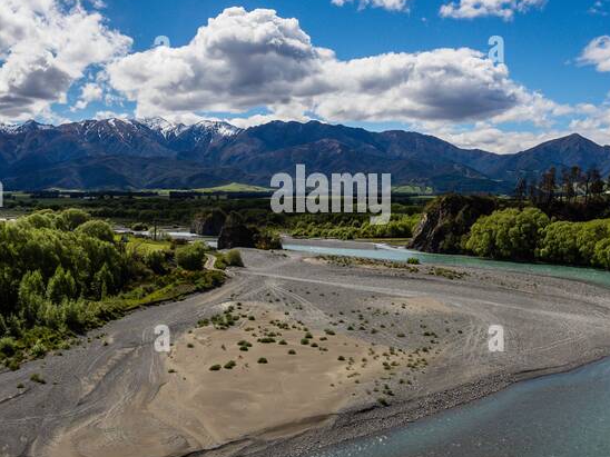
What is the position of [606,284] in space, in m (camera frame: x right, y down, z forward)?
(33.71, 6.35, 62.15)

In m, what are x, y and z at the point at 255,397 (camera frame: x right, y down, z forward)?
(-2.08, 7.45, 24.90)

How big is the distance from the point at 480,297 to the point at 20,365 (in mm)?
39600

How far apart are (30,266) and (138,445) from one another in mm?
25327

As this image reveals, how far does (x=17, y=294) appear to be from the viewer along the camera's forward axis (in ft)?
122

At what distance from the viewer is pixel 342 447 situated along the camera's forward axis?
20.2 metres

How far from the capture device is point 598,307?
4831cm

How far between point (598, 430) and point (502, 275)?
51513mm

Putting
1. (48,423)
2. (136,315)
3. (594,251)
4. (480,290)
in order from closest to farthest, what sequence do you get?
(48,423) → (136,315) → (480,290) → (594,251)

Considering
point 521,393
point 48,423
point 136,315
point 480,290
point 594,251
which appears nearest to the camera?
point 48,423

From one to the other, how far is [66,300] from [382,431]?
25.5m

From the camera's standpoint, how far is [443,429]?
2177 cm

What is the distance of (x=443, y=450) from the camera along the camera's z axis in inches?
774

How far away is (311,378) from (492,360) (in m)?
11.2

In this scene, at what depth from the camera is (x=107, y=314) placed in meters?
40.9

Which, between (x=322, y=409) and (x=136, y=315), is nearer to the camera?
(x=322, y=409)

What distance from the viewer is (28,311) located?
36.2 m

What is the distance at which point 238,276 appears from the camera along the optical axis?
66774mm

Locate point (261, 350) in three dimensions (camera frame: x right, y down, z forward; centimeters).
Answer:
(-242, 710, 3277)

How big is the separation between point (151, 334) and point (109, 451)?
1710 cm

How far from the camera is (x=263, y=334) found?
3707 centimetres

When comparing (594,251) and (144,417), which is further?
(594,251)

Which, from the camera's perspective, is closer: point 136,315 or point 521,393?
point 521,393
